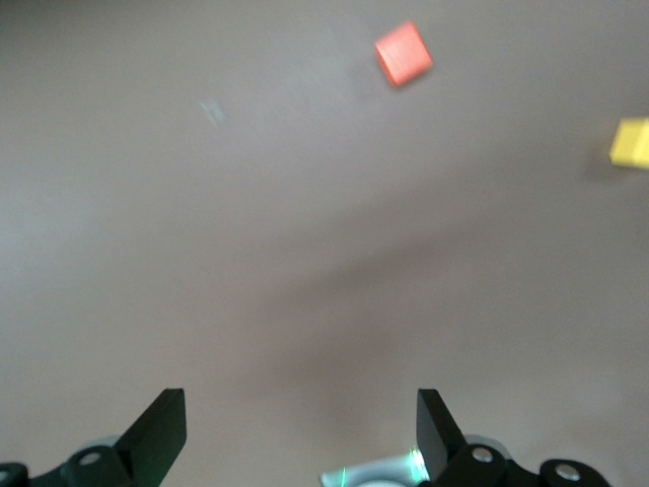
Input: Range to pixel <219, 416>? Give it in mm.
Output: Close to 684 millimeters.
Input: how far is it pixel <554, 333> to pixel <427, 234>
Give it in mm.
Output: approx 254 millimeters
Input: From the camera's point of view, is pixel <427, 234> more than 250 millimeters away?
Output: yes
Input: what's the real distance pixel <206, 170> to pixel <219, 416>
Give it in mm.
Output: That's roughly 423 millimeters.
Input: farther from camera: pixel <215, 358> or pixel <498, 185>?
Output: The farther one is pixel <215, 358>.
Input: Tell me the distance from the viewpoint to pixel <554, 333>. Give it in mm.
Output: Looks like 599 millimeters.
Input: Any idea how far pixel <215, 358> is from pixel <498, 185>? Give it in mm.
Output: Straight line: 515 millimeters.
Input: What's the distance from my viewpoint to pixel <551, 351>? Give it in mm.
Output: Roughly 608 millimeters.
